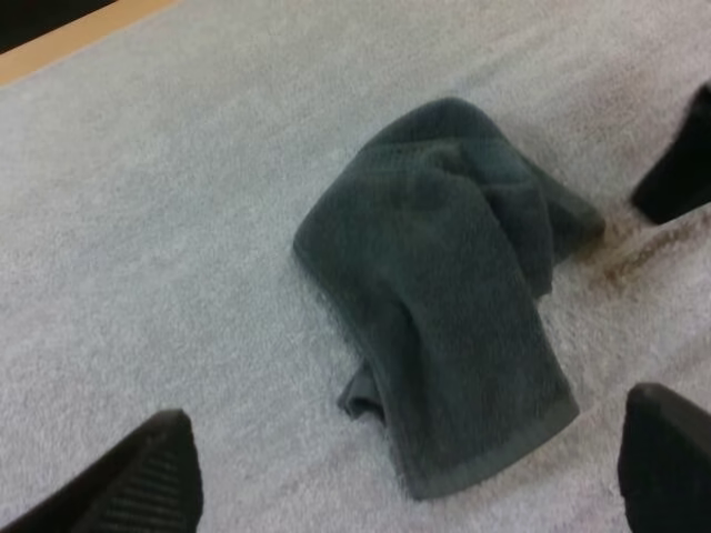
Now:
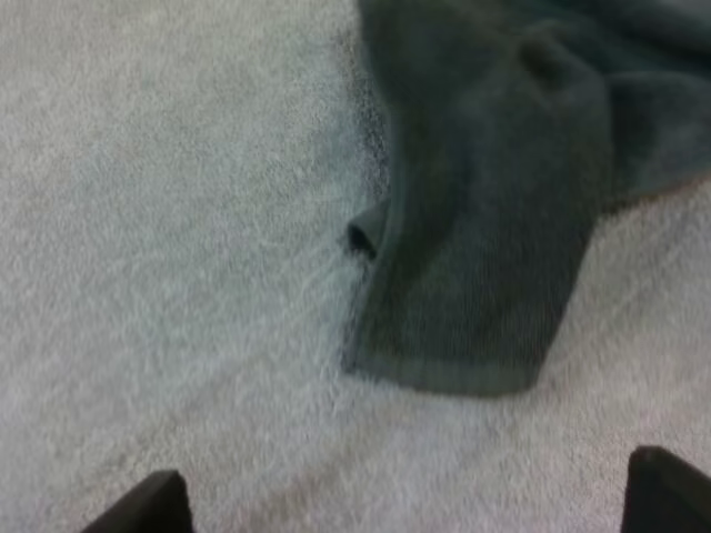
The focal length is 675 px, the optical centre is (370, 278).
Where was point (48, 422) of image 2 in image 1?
[237, 454]
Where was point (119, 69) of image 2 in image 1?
[310, 195]
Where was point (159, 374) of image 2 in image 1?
[324, 424]
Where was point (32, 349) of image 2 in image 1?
[231, 397]
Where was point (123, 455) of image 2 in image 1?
[292, 486]
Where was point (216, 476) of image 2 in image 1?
[363, 511]
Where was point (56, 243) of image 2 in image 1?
[255, 319]
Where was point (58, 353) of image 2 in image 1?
[249, 401]
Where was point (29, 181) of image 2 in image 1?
[240, 273]
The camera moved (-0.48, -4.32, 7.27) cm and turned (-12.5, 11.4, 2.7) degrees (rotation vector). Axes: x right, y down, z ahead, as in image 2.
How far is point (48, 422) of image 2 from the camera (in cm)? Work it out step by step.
Match in image 1: (237, 454)
Lens distortion: small
Without the rotation = (237, 454) rotated by (12.5, -11.4, -2.7) degrees = (102, 318)
Shift in y = 318 - 422 = -104 px
Pixels from centre = 318 - 278 = 40 px
Depth = (focal length · move down - pixels from centre · move ahead) / shift = (675 · (-4.32) - 40 · 7.27) / (-104) = (-2916 - 290.8) / (-104) = -3206.8 / (-104) = 30.8 cm
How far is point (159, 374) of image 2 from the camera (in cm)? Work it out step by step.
Match in image 1: (324, 424)
Lens distortion: small
Without the rotation = (324, 424) rotated by (12.5, -11.4, -2.7) degrees = (191, 282)
Shift in y = 282 - 374 = -92 px
Pixels from centre = 282 - 278 = 4 px
Depth = (focal length · move down - pixels from centre · move ahead) / shift = (675 · (-4.32) - 4 · 7.27) / (-92) = (-2916 - 29.08) / (-92) = -2945.08 / (-92) = 32.0 cm
